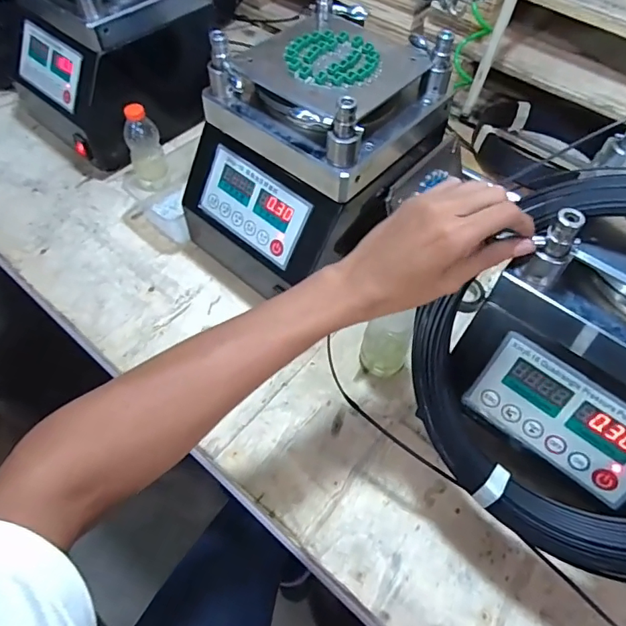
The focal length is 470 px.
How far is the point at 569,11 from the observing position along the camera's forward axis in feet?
2.466

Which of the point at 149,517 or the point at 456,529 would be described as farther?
the point at 149,517

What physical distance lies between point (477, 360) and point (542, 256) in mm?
122

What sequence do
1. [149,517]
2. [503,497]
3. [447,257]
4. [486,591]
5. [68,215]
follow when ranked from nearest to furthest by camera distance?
[447,257] → [503,497] → [486,591] → [68,215] → [149,517]

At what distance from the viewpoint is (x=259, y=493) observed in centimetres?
53.1

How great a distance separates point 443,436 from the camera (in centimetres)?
43.9

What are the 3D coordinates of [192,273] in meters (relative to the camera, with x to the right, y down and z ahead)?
(-0.176, -0.059, 0.687)

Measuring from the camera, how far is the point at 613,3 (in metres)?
0.721

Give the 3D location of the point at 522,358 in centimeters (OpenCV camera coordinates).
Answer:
(19.1, 4.0, 43.1)

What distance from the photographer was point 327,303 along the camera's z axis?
0.366 meters

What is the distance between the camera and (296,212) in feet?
1.732

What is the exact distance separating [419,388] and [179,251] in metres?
0.438

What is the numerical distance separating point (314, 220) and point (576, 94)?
2.012 ft

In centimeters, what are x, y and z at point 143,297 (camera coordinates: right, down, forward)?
(-23.8, -2.4, 66.6)

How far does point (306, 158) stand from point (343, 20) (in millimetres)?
237

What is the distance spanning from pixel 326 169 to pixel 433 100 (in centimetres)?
18.0

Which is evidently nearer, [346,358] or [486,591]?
[486,591]

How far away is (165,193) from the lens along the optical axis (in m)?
0.786

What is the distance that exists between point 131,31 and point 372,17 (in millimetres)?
565

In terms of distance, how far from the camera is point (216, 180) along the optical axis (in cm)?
58.0

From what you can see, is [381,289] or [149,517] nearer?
[381,289]

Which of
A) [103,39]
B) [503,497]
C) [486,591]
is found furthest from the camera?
[103,39]

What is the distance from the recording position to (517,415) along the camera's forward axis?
446 millimetres
